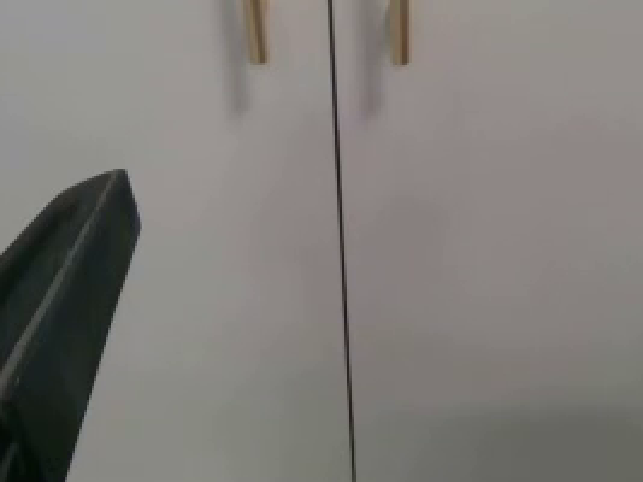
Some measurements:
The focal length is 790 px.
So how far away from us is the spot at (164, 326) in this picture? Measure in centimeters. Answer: Approximately 56.6 cm
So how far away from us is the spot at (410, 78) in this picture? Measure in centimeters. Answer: Approximately 44.2 cm
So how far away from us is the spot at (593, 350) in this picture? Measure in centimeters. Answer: Approximately 56.6 cm
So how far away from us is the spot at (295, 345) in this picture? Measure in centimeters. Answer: Approximately 57.5 cm
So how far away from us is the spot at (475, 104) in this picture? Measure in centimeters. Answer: Approximately 45.0 cm
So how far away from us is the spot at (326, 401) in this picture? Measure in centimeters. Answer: Approximately 61.1 cm
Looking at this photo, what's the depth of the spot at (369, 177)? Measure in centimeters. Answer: Approximately 48.3 cm
